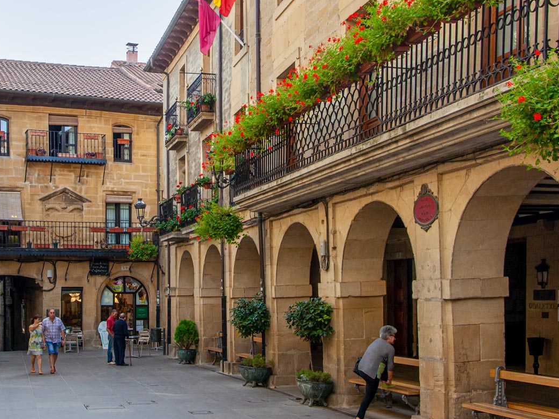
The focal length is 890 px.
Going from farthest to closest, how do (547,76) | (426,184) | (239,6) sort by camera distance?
(239,6) → (426,184) → (547,76)

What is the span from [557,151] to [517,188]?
3157 mm

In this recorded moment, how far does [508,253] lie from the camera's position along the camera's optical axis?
1800 centimetres

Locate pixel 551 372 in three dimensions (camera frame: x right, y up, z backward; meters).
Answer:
(4.68, -2.80, -16.21)

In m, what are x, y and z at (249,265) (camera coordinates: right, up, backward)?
(-0.70, -1.29, -20.79)

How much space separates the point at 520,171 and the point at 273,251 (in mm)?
8327

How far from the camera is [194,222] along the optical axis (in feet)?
78.1

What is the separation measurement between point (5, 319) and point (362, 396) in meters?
26.5

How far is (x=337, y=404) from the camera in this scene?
47.8ft

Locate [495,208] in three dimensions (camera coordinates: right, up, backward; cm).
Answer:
(253, 2, -1083)

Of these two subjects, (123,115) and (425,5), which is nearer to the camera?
(425,5)

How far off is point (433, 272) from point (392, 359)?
5.58 feet

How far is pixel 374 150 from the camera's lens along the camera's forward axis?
11.2 m

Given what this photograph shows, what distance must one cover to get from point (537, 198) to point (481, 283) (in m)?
2.47

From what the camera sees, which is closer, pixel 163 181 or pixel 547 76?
pixel 547 76

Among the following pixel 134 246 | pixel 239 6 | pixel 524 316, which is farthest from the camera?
pixel 134 246

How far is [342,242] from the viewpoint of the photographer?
46.5 feet

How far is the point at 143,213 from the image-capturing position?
33.8 metres

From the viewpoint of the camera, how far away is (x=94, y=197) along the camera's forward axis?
112 ft

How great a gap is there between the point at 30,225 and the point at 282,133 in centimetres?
2022

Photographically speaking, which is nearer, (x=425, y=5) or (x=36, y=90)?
(x=425, y=5)

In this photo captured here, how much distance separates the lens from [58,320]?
894 inches

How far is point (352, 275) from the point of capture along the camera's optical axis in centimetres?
1433
